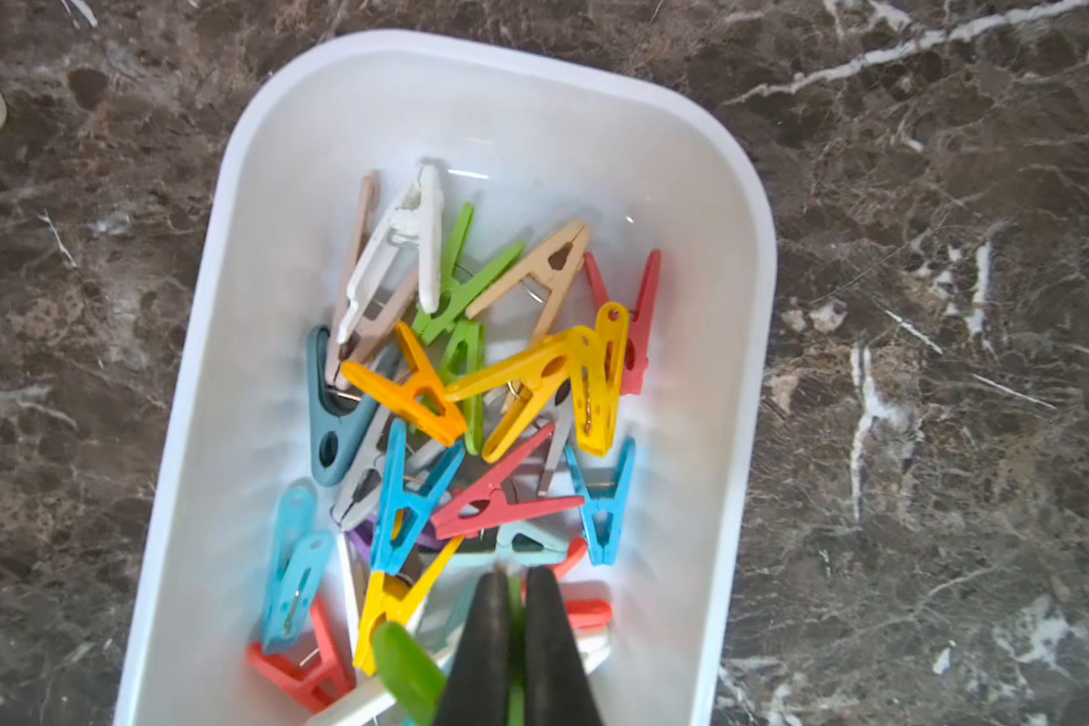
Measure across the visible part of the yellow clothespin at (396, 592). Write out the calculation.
Physical span: about 2.1 cm
Endpoints: (370, 575), (419, 608)
Apparent span = sqrt((419 - 370)^2 + (608 - 575)^2) = 59 px
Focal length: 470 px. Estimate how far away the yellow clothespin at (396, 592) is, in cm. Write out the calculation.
Distance = focal length * physical span / apparent span = 470 * 2.1 / 59 = 16.7 cm
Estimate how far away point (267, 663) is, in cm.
17.9
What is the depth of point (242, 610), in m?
0.173
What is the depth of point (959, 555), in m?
0.206
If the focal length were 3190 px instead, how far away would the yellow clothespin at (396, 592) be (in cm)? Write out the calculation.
Distance = focal length * physical span / apparent span = 3190 * 2.1 / 59 = 113.5 cm
